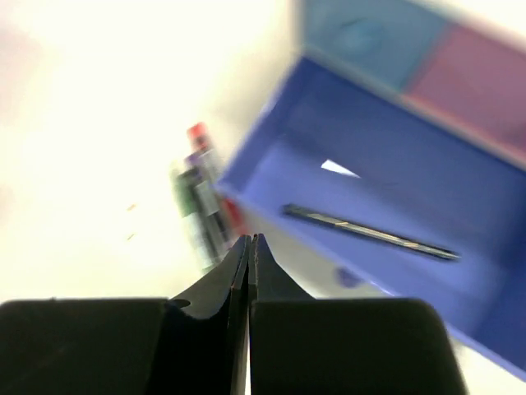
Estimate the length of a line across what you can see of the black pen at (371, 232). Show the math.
Physical span ≈ 14.9 cm
Endpoints: (282, 207), (458, 258)
Span in the image = √((458 - 282)² + (258 - 207)²) = 183 px
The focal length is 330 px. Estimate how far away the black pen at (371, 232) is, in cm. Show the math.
Distance = focal length × physical span / span in the image = 330 × 14.9 / 183 = 26.9 cm
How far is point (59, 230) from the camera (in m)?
0.30
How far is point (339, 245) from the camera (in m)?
0.28
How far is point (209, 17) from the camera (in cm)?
32.0
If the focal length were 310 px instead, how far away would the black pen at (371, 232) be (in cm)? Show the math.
Distance = focal length × physical span / span in the image = 310 × 14.9 / 183 = 25.2 cm
